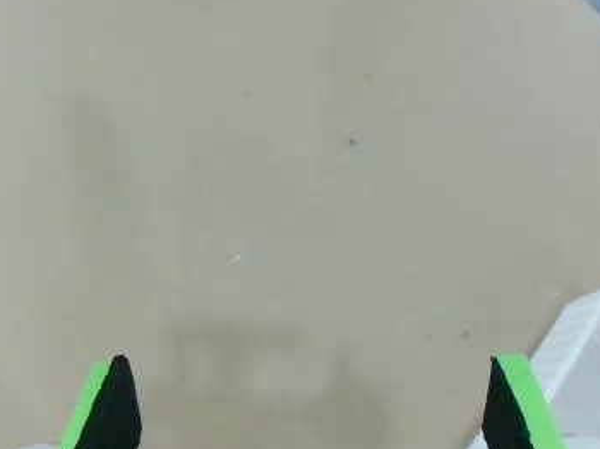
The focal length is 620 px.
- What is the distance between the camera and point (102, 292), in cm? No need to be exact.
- Around 39 cm.
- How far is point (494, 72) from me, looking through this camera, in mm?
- Point (494, 72) sits about 456 mm away.
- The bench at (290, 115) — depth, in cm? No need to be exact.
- Around 43 cm.
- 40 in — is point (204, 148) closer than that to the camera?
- yes
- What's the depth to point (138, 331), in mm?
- Looks like 385 mm.
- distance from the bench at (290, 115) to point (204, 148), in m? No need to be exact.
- I get 0.06 m.
